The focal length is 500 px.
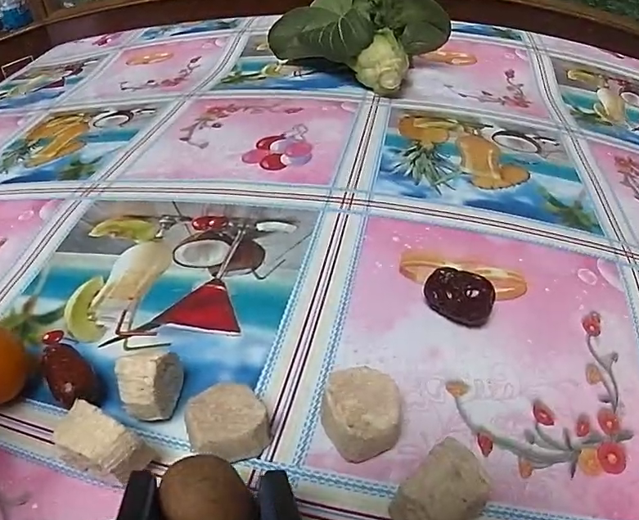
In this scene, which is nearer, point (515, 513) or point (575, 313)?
point (515, 513)

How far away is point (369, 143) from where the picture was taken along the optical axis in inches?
11.58

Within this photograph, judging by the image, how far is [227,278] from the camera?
0.662ft

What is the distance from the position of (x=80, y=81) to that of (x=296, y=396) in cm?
44.4

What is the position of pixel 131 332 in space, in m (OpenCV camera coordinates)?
(-0.071, 0.027, 0.180)

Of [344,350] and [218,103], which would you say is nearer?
[344,350]

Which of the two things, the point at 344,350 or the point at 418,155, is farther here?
the point at 418,155

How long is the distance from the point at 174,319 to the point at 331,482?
8.9 cm

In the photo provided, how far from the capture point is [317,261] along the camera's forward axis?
8.20 inches

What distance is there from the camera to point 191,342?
6.89 inches

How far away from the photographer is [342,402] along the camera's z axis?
0.139 m

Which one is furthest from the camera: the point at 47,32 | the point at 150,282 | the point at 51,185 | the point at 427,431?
the point at 47,32

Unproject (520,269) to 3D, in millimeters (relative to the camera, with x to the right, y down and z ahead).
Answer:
(87, 1, 206)

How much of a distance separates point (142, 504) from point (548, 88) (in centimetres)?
43.9

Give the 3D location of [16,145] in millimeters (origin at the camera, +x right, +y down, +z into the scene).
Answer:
(-234, -103, 346)

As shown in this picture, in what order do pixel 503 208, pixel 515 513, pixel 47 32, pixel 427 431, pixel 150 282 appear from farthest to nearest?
pixel 47 32 > pixel 503 208 > pixel 150 282 > pixel 427 431 > pixel 515 513

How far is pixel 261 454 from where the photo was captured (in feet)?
0.459

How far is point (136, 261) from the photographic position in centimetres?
21.4

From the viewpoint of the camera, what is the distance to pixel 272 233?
22.4 cm

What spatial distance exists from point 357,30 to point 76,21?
4.023 ft

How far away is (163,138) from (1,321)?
0.565 ft

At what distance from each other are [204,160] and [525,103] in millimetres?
256

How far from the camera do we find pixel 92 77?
46.1 centimetres
